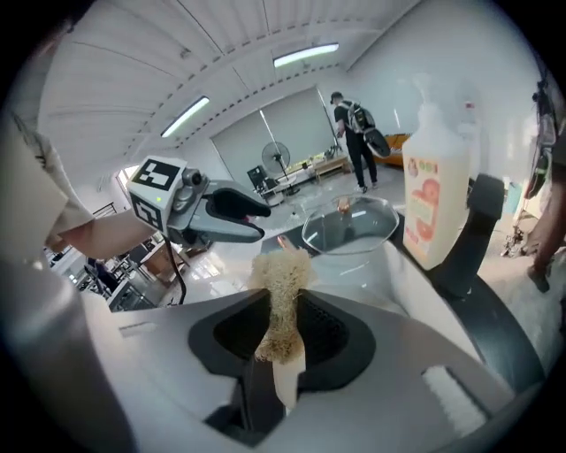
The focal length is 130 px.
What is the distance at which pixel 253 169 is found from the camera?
3275 mm

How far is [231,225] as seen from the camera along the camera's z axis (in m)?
0.146

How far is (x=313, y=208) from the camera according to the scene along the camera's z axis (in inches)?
93.52

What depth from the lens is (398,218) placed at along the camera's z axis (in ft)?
1.071

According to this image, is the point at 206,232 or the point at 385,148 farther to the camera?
the point at 385,148

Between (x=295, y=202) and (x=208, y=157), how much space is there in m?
3.103

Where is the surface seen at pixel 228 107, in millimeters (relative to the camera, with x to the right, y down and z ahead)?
(-1463, -3016, 2643)

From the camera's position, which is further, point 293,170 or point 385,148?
point 293,170

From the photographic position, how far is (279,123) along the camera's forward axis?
3091mm

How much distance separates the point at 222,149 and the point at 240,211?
4343 millimetres

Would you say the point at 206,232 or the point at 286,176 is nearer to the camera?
the point at 206,232

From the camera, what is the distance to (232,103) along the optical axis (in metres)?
2.563

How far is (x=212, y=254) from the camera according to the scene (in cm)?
254.7

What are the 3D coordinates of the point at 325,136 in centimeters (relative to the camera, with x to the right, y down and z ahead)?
(111.1, -240.1, 319.9)

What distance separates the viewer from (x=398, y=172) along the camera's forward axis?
6.603ft

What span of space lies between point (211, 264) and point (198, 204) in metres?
2.570

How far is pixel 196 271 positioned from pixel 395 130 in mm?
5157

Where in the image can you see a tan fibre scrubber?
[280, 291]
